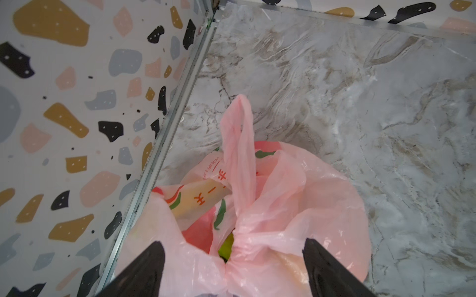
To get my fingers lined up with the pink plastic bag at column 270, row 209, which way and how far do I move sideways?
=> 1.2 in to the right.
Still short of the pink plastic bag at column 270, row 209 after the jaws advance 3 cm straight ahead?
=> Yes.
